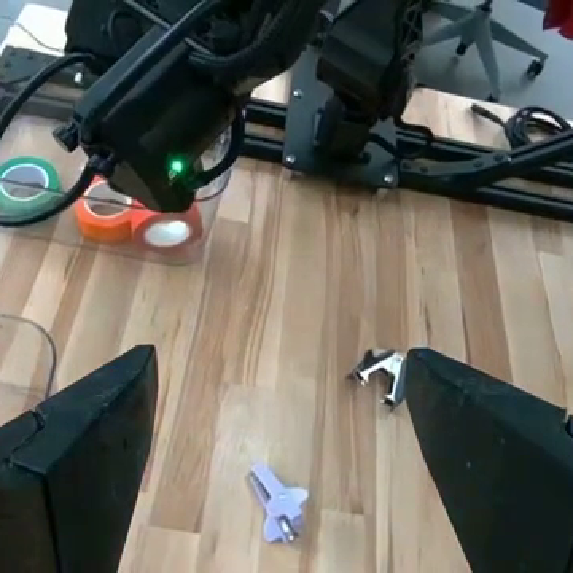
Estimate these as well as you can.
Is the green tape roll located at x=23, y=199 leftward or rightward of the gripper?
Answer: left
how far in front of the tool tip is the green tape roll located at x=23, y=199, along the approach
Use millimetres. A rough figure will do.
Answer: That'd be 364 mm.
